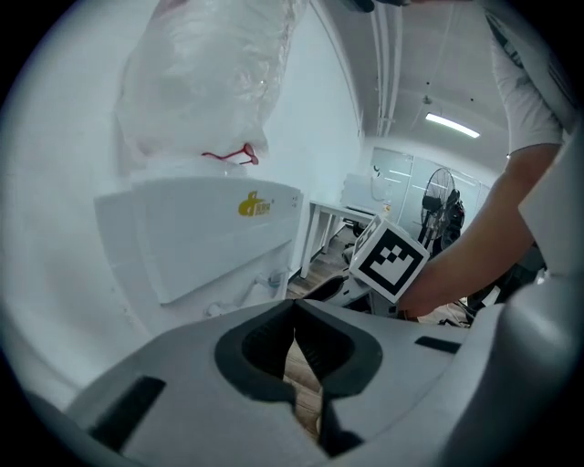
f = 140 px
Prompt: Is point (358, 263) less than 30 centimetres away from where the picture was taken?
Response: yes

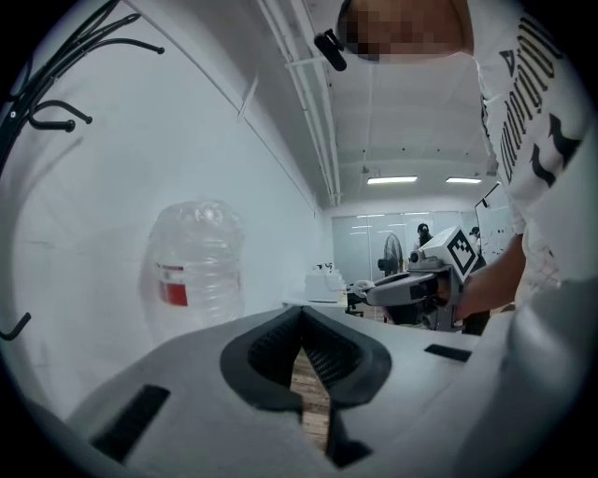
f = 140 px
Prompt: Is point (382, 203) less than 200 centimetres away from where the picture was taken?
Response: no

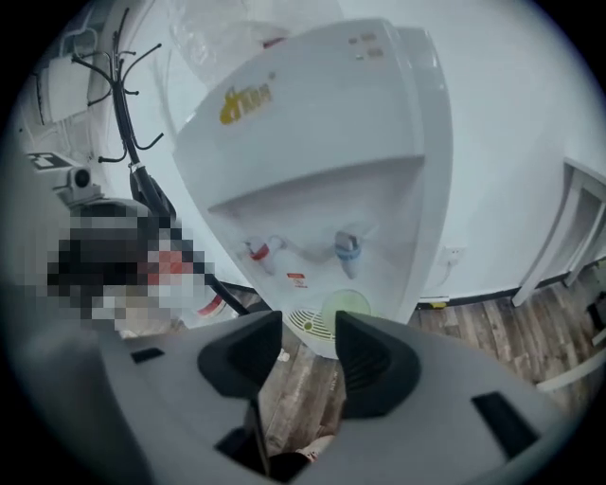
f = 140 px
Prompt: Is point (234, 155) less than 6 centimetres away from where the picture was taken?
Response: no

